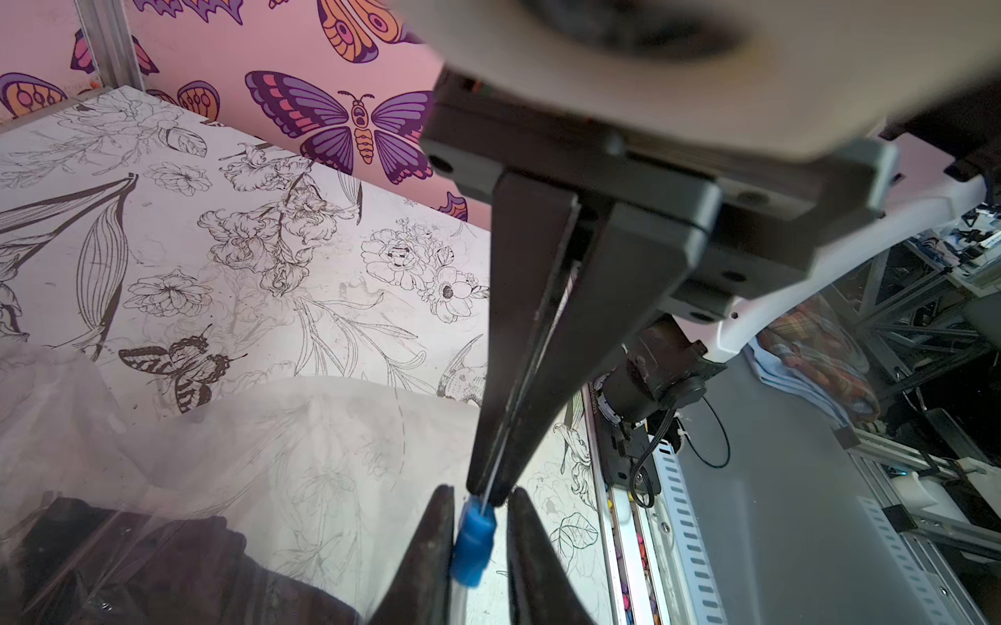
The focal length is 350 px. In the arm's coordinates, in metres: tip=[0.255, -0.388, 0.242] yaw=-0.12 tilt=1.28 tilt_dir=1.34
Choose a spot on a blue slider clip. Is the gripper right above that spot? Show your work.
Blue slider clip: pixel (473, 536)
Where the gripper would land: (487, 503)
Error right in the picture ≈ -0.004 m
Error up in the picture ≈ -0.009 m
Picture right, in the arm's axes = (cos(yaw), sin(yaw)) = (cos(-0.12), sin(-0.12)) = (0.993, -0.120)
Picture up, in the arm's axes = (-sin(yaw), cos(yaw)) = (0.120, 0.993)
Move = error right * picture right + error up * picture up = -0.004 * (0.993, -0.120) + (-0.009) * (0.120, 0.993) = (-0.005, -0.008) m
Goal = tip + move = (0.255, -0.388) + (-0.005, -0.008) = (0.250, -0.396) m
Distance to move = sqrt((-0.005)^2 + (-0.008)^2) = 0.009 m
Lined up (within 0.02 m)? 0.009 < 0.02, so yes
